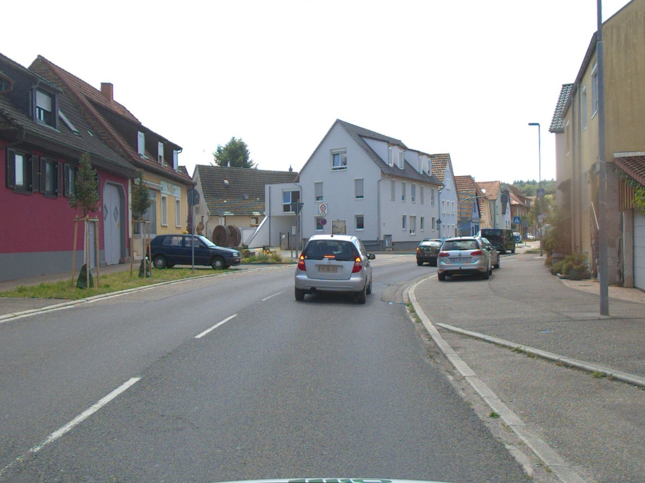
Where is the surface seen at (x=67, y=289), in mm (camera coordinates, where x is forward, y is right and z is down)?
(17158, -6791, 1217)

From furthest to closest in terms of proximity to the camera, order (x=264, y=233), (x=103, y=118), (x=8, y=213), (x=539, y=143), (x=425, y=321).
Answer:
(x=264, y=233) > (x=539, y=143) > (x=103, y=118) > (x=8, y=213) > (x=425, y=321)

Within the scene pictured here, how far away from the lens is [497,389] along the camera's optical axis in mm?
6805

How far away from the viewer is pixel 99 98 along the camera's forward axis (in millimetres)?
38153

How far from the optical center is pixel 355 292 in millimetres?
15638

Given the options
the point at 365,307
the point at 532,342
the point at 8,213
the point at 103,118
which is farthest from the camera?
the point at 103,118

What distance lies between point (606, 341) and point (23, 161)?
19.0m

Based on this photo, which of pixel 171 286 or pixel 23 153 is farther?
pixel 23 153

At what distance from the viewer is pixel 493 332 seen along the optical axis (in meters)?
10.4

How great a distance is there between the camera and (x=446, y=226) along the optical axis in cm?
7386

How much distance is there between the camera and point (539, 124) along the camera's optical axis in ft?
138

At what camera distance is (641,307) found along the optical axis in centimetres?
1222

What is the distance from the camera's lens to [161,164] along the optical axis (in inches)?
1549

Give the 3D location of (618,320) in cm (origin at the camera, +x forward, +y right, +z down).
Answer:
(1077, 484, 122)

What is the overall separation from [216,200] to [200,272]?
178ft

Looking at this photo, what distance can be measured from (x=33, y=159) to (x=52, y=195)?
209cm

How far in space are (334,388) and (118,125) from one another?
3065 centimetres

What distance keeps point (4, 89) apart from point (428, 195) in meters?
52.6

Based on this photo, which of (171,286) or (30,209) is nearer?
(171,286)

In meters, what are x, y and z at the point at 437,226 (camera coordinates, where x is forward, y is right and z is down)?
(60.04, 10.57, -1.37)

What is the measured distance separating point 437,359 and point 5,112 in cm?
1689

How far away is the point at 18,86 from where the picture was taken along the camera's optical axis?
73.3ft

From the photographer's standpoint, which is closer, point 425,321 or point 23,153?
point 425,321
